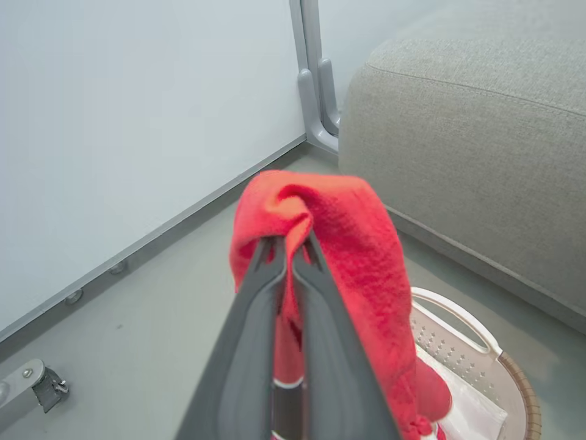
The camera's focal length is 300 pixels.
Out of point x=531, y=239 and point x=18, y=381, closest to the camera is point x=531, y=239.
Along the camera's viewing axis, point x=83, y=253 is 54.5 centimetres out.
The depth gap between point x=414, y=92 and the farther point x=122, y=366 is 11.7 centimetres.
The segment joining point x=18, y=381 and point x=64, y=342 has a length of 12.6 centimetres.
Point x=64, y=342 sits 56.2 centimetres from the camera.
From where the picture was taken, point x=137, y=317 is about 58.3 centimetres away.
